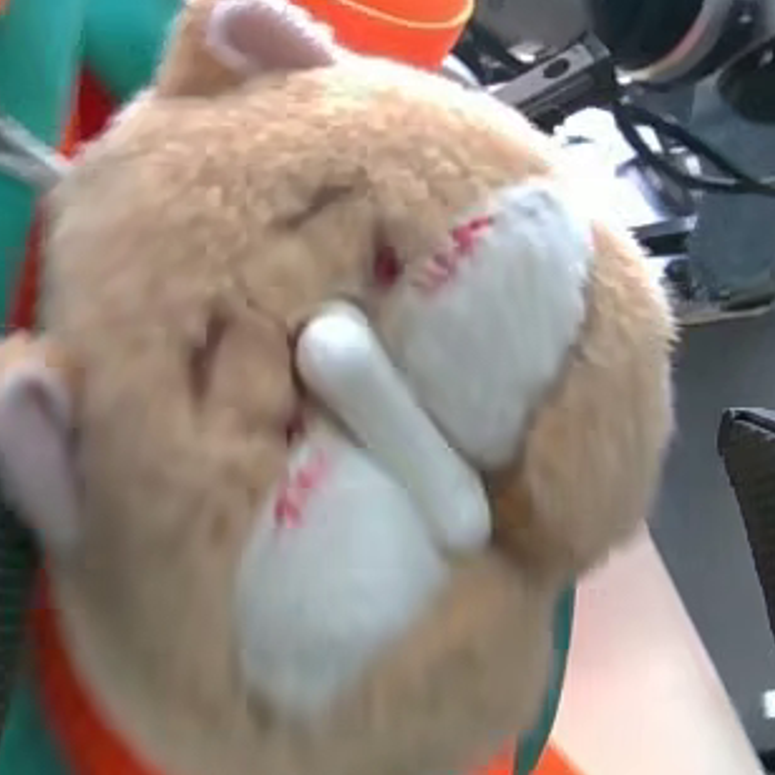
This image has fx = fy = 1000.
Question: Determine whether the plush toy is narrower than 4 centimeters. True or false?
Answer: false

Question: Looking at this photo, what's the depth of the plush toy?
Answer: 8.6 centimeters

